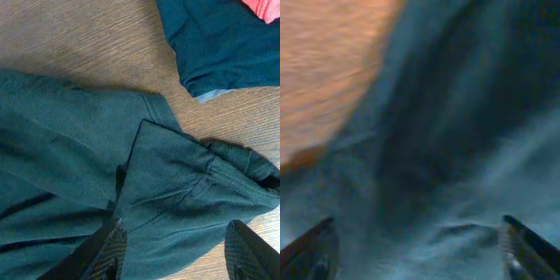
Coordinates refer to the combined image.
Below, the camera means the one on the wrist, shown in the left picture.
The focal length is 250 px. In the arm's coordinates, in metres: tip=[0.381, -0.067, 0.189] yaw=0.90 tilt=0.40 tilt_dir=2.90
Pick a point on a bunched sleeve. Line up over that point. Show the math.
Bunched sleeve: pixel (192, 186)
Spot straight below the gripper: (204, 161)
Gap right in the image ≈ -0.013 m
Gap up in the image ≈ -0.028 m
Image right, in the arm's axes = (cos(yaw), sin(yaw)) = (cos(0.90), sin(0.90)) = (0.622, 0.783)
Image up, in the arm's axes = (-sin(yaw), cos(yaw)) = (-0.783, 0.622)
Move = gap right × image right + gap up × image up = -0.013 × (0.622, 0.783) + (-0.028) × (-0.783, 0.622) = (0.014, -0.028) m
Target = tip + move = (0.381, -0.067) + (0.014, -0.028) = (0.395, -0.095) m
Distance to move = √(0.014² + (-0.028)²) = 0.031 m
Already lined up (within 0.02 m)? 0.031 ≥ 0.02, so no
